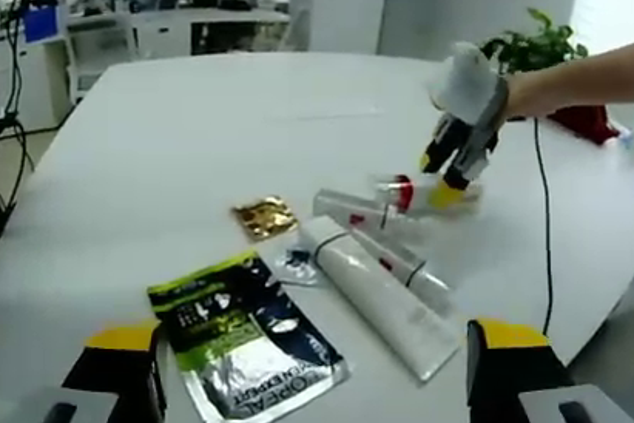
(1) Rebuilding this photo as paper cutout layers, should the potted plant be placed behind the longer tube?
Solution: yes
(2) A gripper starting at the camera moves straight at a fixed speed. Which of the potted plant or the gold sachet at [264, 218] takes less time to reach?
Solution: the gold sachet
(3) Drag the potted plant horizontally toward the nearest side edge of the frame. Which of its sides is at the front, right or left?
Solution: right
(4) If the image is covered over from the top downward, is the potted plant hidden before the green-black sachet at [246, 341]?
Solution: yes
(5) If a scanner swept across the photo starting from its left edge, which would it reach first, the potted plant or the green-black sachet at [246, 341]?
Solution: the green-black sachet
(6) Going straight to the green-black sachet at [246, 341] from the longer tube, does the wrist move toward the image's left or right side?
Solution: left
